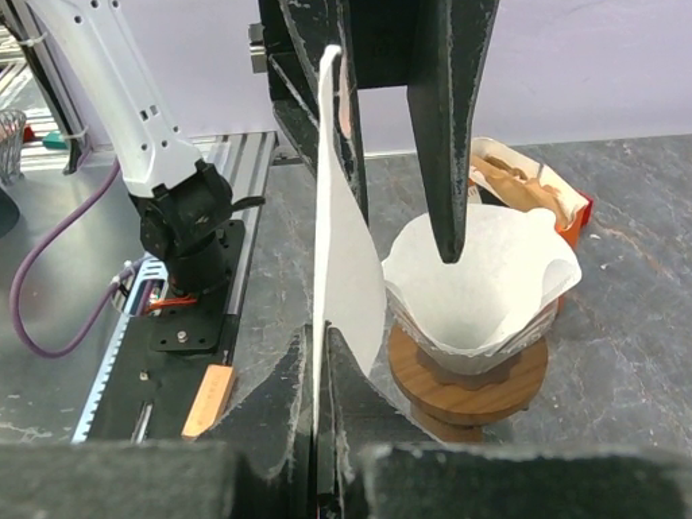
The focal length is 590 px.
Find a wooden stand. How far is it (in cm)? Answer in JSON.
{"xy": [455, 409], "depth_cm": 34.0}
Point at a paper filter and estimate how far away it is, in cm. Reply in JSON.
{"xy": [475, 305], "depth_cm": 37.3}
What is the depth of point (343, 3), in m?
0.179
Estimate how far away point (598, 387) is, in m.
0.500
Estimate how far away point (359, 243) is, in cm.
16.1
